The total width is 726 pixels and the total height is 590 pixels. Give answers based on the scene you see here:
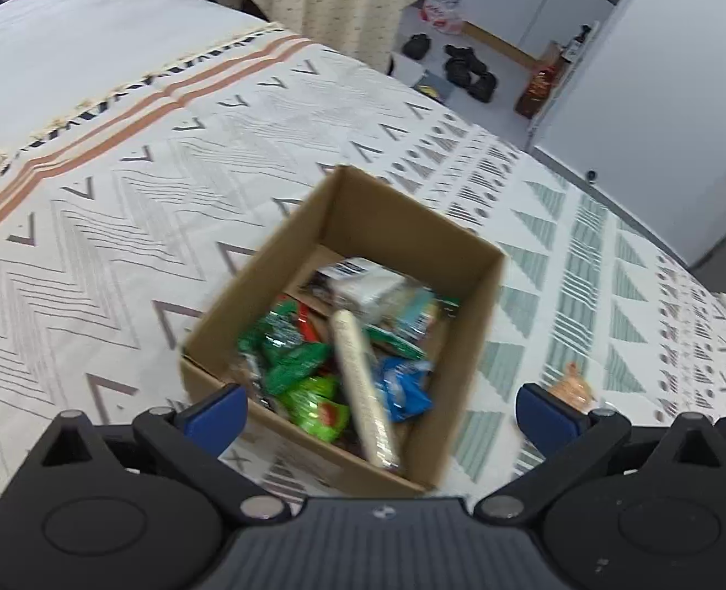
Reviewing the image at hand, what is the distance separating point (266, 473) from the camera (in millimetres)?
268

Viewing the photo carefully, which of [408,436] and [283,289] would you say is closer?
[408,436]

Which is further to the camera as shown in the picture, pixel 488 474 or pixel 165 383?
pixel 488 474

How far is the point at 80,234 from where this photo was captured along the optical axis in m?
0.320

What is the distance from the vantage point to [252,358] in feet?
0.917

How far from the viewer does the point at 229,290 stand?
22.7 centimetres

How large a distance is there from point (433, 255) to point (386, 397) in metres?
0.124

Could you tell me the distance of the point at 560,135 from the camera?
1409 mm

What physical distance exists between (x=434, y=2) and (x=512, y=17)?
0.515 m

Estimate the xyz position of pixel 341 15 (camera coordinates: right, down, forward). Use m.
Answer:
(-0.054, -0.598, 0.733)

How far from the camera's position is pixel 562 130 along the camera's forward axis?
4.559ft

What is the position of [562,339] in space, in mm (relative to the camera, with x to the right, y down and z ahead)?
(222, 51, 417)

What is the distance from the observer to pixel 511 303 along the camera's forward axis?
42.3cm

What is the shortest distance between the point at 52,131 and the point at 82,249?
0.729 ft

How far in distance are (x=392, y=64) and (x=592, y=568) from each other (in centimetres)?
190.0

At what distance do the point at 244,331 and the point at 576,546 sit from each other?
269 millimetres

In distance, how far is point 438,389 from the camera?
29.1 cm

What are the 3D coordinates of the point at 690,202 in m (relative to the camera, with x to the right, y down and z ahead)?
(1.324, -0.372, 1.242)

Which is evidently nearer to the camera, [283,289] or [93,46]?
[283,289]

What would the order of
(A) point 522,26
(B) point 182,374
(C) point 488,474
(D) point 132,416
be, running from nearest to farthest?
(B) point 182,374 → (D) point 132,416 → (C) point 488,474 → (A) point 522,26

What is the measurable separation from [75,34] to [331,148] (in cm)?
58.7

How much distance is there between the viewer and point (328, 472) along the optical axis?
0.217 meters

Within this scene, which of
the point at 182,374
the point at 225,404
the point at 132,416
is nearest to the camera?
the point at 225,404
